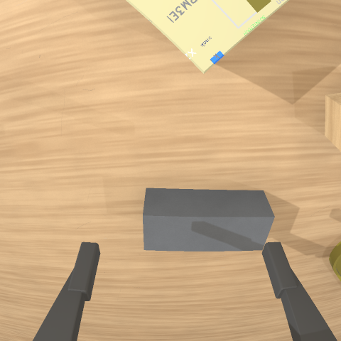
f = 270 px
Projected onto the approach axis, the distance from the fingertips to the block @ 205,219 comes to 2 inches.
